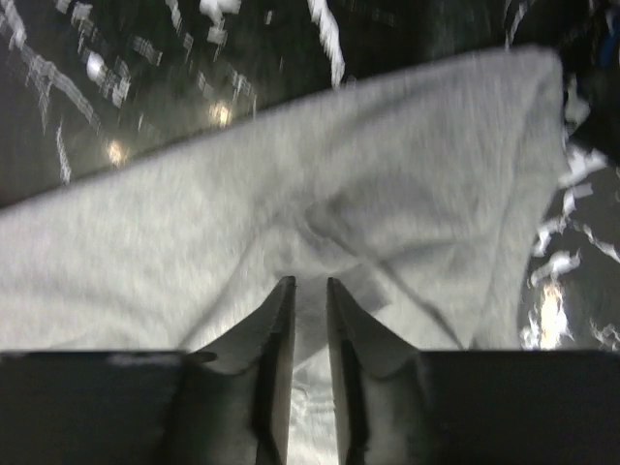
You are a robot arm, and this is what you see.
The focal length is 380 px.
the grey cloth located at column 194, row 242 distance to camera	0.19 meters
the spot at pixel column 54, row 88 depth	0.16 meters
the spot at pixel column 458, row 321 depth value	0.19 meters
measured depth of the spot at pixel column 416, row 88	0.14 meters
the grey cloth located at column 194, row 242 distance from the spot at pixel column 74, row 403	0.16 meters
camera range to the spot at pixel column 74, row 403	0.03 meters
